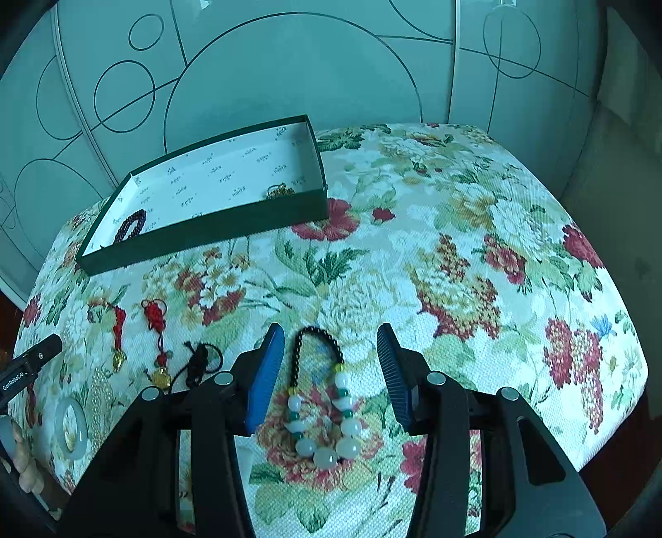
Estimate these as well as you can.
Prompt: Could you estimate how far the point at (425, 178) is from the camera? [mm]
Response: About 266 mm.

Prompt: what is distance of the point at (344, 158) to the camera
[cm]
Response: 30 cm, roughly.

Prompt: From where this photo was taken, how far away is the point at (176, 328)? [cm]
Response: Roughly 18 cm.

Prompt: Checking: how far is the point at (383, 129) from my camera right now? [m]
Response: Maybe 0.36 m.

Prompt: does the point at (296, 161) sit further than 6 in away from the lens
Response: yes

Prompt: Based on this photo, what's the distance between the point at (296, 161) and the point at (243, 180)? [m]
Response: Around 0.07 m, point to point.

